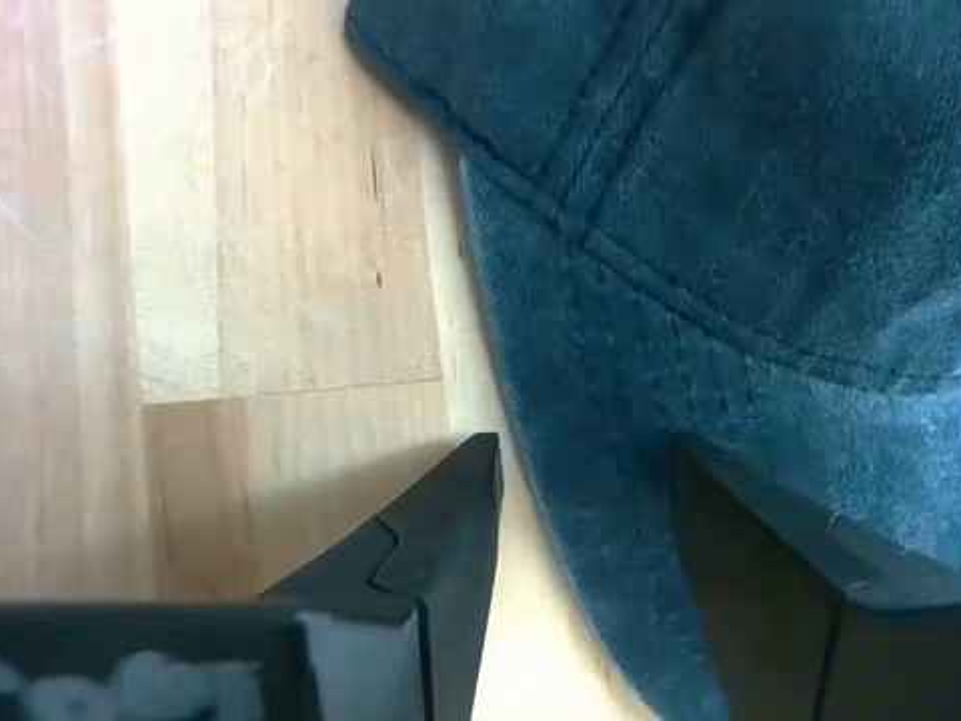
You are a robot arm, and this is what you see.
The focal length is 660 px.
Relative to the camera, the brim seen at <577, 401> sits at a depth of eleven centimetres.
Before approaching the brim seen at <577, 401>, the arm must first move zero centimetres left and one centimetre up.
